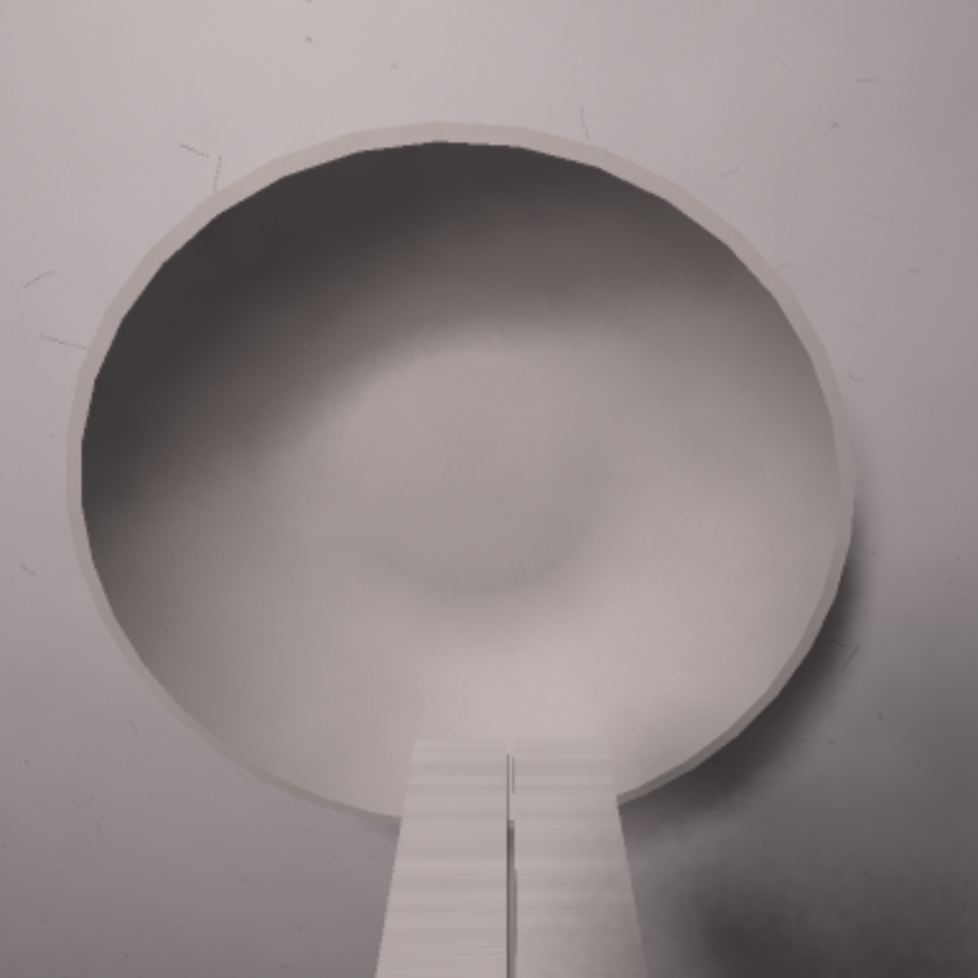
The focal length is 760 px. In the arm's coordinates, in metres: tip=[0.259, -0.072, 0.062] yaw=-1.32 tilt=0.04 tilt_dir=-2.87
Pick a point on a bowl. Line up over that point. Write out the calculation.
Bowl: at (457, 464)
Spot straight below the gripper: (508, 460)
Error right in the picture ≈ -0.013 m
Error up in the picture ≈ -0.001 m
Picture right, in the arm's axes = (cos(yaw), sin(yaw)) = (cos(-1.32), sin(-1.32)) = (0.248, -0.969)
Picture up, in the arm's axes = (-sin(yaw), cos(yaw)) = (0.969, 0.248)
Move = error right × picture right + error up × picture up = -0.013 × (0.248, -0.969) + (-0.001) × (0.969, 0.248) = (-0.004, 0.012) m
New position = tip + move = (0.259, -0.072) + (-0.004, 0.012) = (0.255, -0.060) m
Distance to move = √((-0.004)² + 0.012²) = 0.013 m
Lined up before moving (within 0.02 m)? 0.013 < 0.02, so yes
